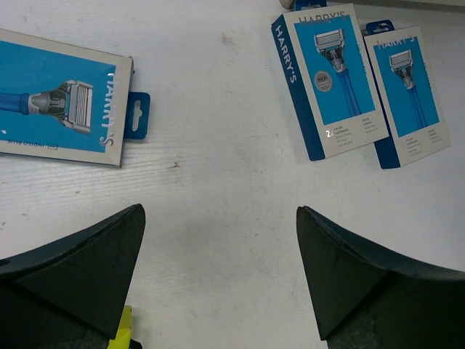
(1) Left or right: which way must the jaws travel to line up with the light blue razor pack at pixel <318, 40>? Reply in plain English.
Solution: The light blue razor pack at pixel <318, 40>? right.
(2) From this vantage point, how far off is the light blue razor pack at pixel <318, 40>? Reply in plain English.
Solution: The depth is 36.4 cm.
